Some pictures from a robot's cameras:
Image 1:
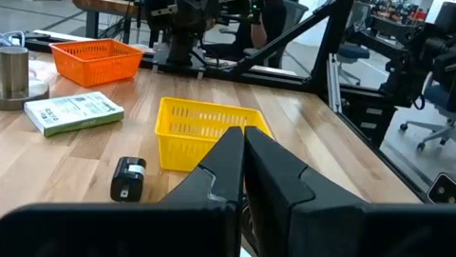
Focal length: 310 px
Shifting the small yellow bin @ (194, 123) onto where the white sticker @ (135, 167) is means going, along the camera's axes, 0.053 m left, 0.034 m down and 0.147 m back.
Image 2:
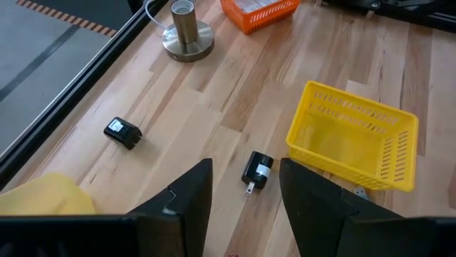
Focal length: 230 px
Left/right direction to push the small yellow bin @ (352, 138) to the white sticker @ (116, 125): left.
